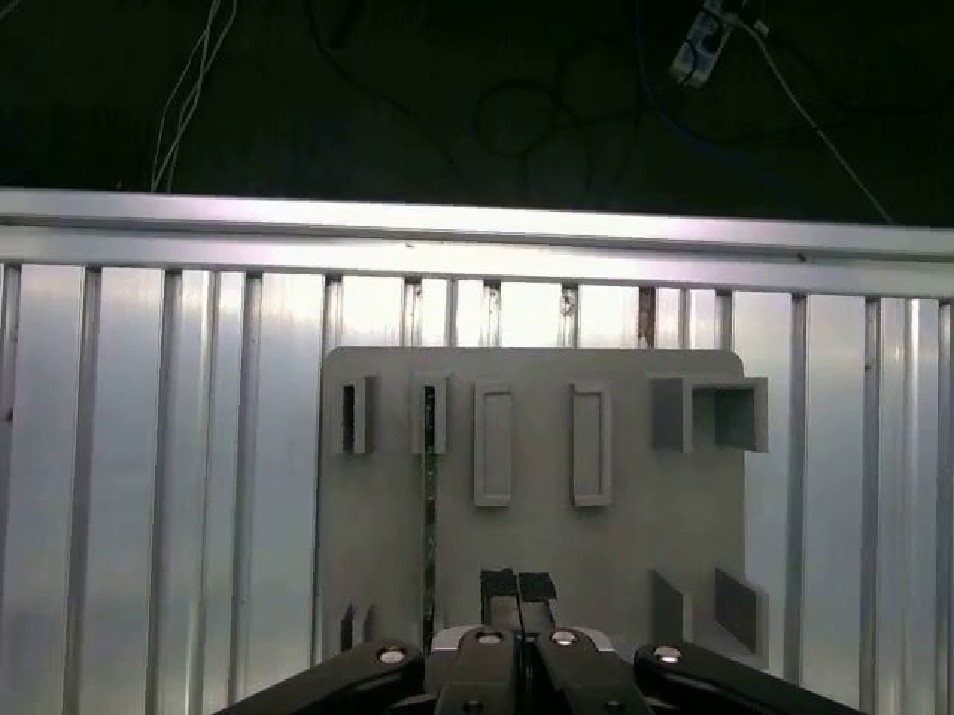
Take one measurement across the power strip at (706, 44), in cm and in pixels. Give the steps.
Real size ≈ 7.6 cm
Edges: (686, 34), (721, 52)
Size in pixels = sqrt((721 - 686)^2 + (52 - 34)^2) = 39 px
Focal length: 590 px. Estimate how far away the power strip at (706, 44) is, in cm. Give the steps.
Distance from the camera = focal length * real size / size in pixels = 590 * 7.6 / 39 = 115.0 cm
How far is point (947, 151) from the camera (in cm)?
117.5
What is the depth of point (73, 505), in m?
0.29
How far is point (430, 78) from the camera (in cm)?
114.0
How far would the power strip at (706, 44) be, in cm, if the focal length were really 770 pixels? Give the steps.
Distance from the camera = focal length * real size / size in pixels = 770 * 7.6 / 39 = 150.1 cm
